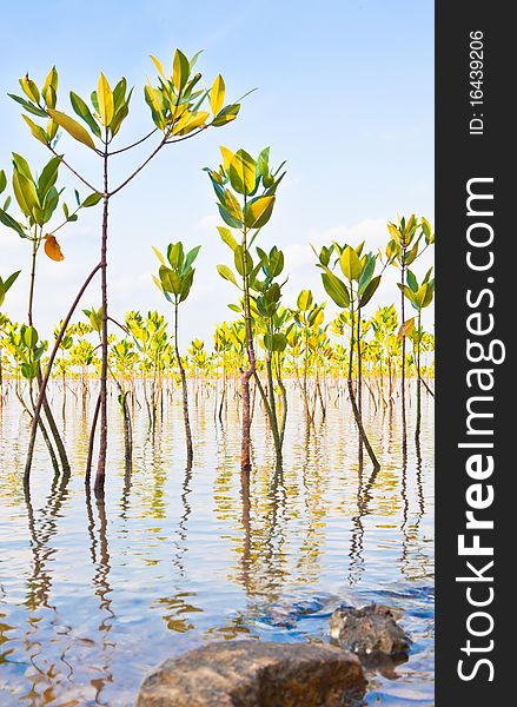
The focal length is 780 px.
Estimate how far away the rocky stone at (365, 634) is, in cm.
276.2
